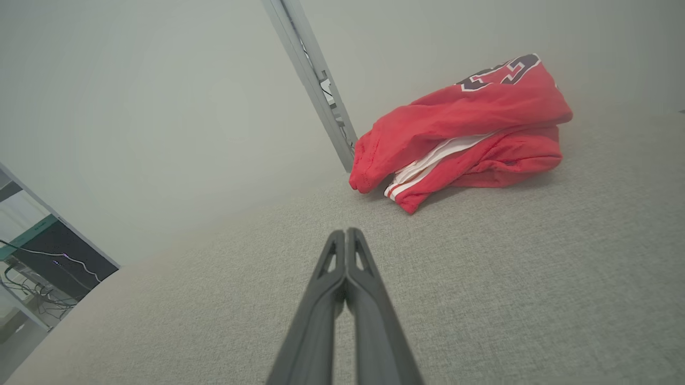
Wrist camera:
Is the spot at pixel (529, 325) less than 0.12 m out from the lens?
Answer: no
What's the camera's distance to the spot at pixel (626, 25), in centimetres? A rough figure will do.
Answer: roughly 56 cm
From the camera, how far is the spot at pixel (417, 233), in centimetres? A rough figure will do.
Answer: roughly 25 cm
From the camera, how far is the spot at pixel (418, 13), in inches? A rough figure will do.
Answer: roughly 22 in
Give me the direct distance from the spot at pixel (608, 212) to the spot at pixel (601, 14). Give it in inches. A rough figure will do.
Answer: roughly 26 in
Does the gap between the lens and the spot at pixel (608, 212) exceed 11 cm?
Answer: yes
